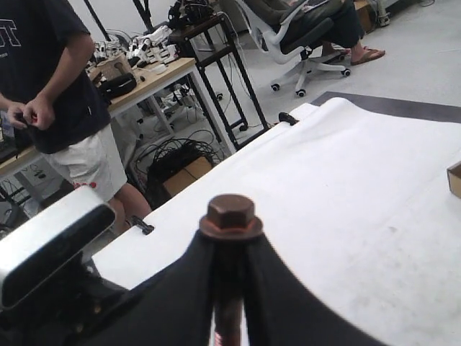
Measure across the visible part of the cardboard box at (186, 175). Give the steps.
Real size ≈ 29.5 cm
Edges: (167, 190), (208, 161)
Size in pixels = sqrt((208 - 167)^2 + (190 - 161)^2) = 50 px
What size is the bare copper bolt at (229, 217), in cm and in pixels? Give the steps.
Real size ≈ 1.8 cm
Edges: (203, 217), (256, 217)
Size in pixels = 256 - 203 = 53 px
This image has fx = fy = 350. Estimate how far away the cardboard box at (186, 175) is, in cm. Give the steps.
Depth = focal length * real size / size in pixels = 350 * 29.5 / 50 = 206.5 cm
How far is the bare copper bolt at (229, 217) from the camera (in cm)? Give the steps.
Depth = focal length * real size / size in pixels = 350 * 1.8 / 53 = 11.9 cm
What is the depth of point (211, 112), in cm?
205.1
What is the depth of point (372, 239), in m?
0.472
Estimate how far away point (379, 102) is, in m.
0.755
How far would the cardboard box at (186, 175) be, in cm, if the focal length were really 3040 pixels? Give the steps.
Depth = focal length * real size / size in pixels = 3040 * 29.5 / 50 = 1793.6 cm
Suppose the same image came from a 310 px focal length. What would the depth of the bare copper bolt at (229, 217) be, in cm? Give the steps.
Depth = focal length * real size / size in pixels = 310 * 1.8 / 53 = 10.5 cm
